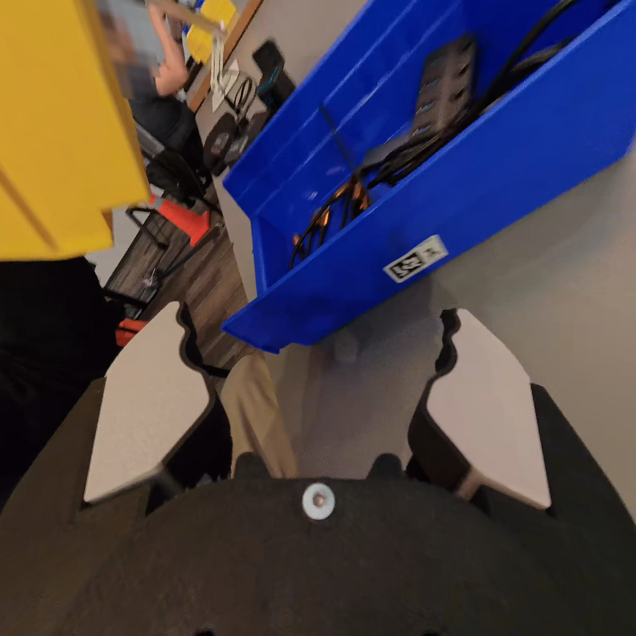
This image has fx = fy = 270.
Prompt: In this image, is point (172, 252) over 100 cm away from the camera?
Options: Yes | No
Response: Yes

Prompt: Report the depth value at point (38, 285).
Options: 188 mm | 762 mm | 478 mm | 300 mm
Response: 300 mm

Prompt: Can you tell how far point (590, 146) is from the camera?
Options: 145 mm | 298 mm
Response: 145 mm

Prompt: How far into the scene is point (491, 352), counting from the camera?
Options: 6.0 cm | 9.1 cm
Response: 9.1 cm

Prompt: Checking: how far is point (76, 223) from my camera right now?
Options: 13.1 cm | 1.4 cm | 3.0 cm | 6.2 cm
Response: 13.1 cm

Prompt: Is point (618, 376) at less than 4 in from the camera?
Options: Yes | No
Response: No

